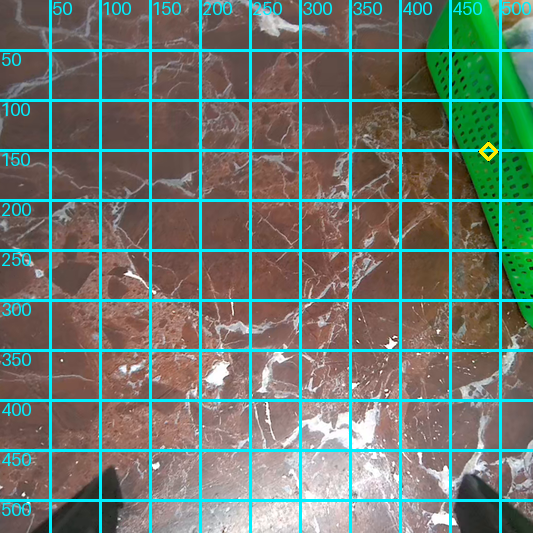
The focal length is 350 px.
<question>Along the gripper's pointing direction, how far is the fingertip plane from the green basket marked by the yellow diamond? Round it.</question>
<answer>0.26 m</answer>
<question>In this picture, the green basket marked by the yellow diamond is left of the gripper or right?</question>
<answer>right</answer>
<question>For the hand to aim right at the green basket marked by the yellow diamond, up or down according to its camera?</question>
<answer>up</answer>
